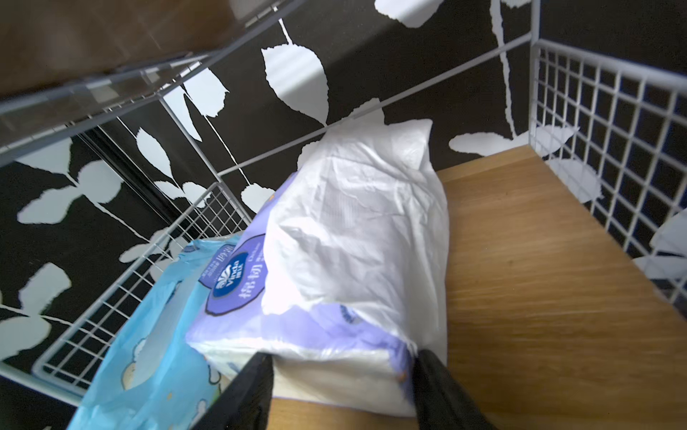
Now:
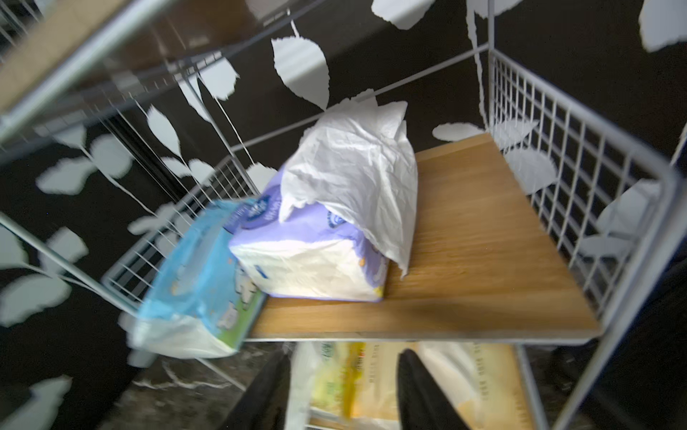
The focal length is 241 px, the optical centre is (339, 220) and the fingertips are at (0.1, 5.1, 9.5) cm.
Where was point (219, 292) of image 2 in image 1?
[180, 396]
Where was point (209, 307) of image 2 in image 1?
[163, 426]
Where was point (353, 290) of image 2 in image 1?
[381, 404]
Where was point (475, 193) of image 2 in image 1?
[529, 231]
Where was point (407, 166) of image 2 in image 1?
[440, 211]
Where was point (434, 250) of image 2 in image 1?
[482, 321]
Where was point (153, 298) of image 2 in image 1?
[89, 403]
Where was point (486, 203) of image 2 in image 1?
[551, 248]
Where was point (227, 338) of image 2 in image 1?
out of view
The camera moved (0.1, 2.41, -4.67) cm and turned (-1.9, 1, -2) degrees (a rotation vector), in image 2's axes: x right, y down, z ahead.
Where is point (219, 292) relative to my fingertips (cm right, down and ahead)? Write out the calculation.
In image 1: (180, 396)
Lens distortion: small
Corrected for the turn = (180, 396) rotated by (1.9, -1, 2) degrees = (172, 380)
Parallax in y = 380 - 292 = 88 px
Pixels from centre = 380 - 220 = 160 px
Depth = (focal length · move down - pixels from centre · move ahead) / parallax = (241 · 2.41 - 160 · (-4.67)) / 88 = (580.81 - (-747.2)) / 88 = 1328.01 / 88 = 15.1 cm
Right of the camera ≈ -7.6 cm
Down from the camera ≈ 4.2 cm
Offset = (right, down, depth) - fingertips = (-7.6, 4.2, 15.1) - (0.1, 5.1, 9.5) = (-7.7, -0.9, 5.6) cm
Between the fingers? no
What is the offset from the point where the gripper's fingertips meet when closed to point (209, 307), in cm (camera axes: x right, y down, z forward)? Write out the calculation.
In image 1: (163, 426)
Lens distortion: small
Corrected for the turn = (163, 426) rotated by (1.9, -1, 2) degrees = (154, 409)
Parallax in y = 409 - 307 = 102 px
Pixels from centre = 409 - 220 = 189 px
Depth = (focal length · move down - pixels from centre · move ahead) / parallax = (241 · 2.41 - 189 · (-4.67)) / 102 = (580.81 - (-882.63)) / 102 = 1463.44 / 102 = 14.3 cm
Right of the camera ≈ -7.8 cm
Down from the camera ≈ 4.8 cm
Offset = (right, down, depth) - fingertips = (-7.8, 4.8, 14.3) - (0.1, 5.1, 9.5) = (-7.9, -0.3, 4.8) cm
Between the fingers? no
